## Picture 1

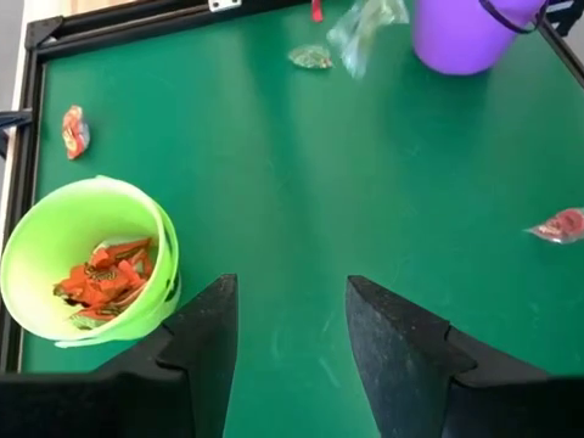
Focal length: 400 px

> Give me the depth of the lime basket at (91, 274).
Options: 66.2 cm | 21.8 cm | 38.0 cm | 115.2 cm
38.0 cm
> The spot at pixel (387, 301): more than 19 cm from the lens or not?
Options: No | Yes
No
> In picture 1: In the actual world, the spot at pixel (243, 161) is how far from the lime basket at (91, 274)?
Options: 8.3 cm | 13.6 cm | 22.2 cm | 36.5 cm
22.2 cm
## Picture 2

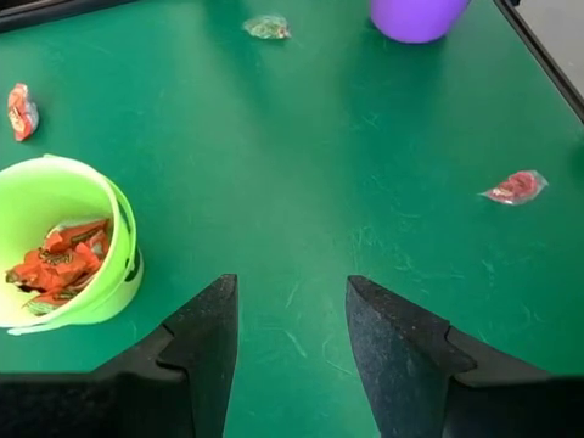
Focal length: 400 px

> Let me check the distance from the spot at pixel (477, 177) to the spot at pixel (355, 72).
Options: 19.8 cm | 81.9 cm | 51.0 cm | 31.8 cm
19.8 cm
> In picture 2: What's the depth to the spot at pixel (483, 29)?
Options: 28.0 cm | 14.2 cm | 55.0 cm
55.0 cm
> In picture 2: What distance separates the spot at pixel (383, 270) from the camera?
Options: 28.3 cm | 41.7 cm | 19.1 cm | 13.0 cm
41.7 cm
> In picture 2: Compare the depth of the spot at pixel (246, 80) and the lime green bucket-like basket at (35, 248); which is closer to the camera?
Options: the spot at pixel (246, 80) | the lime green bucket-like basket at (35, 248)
the lime green bucket-like basket at (35, 248)
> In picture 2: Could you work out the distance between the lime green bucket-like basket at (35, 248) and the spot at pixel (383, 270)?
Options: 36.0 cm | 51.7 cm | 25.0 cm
36.0 cm
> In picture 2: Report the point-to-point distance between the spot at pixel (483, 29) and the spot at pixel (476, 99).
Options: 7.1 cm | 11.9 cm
11.9 cm
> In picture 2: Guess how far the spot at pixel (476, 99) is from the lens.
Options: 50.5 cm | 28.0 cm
50.5 cm
